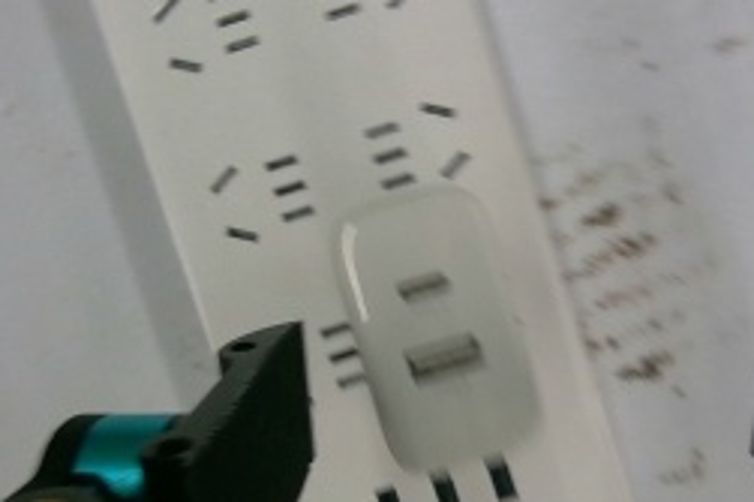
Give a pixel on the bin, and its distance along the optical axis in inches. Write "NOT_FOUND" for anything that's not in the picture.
NOT_FOUND
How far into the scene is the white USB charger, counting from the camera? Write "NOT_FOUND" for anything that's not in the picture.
6.2 in
